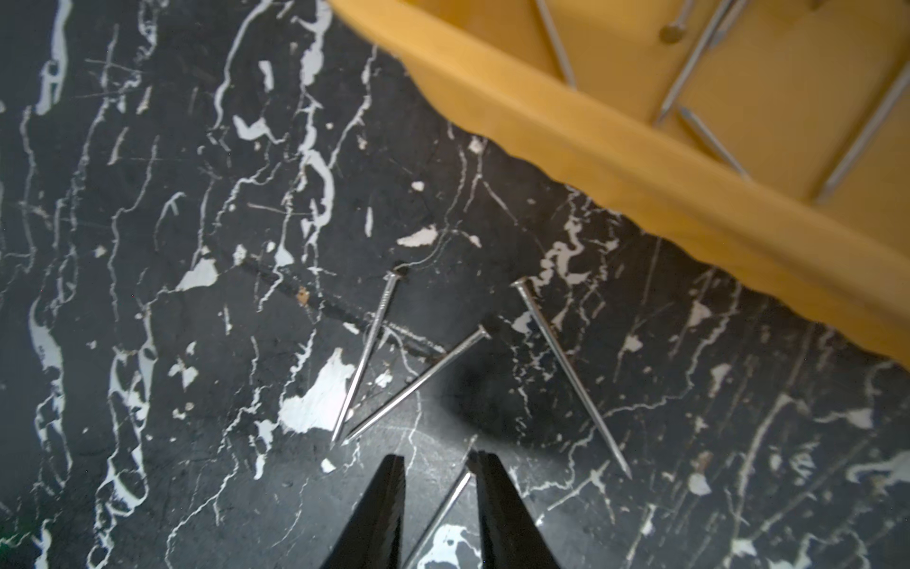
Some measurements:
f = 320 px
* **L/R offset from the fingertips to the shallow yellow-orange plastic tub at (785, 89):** right 100mm
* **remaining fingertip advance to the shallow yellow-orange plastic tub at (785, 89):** 46mm
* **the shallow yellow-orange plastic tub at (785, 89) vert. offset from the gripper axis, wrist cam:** up 94mm
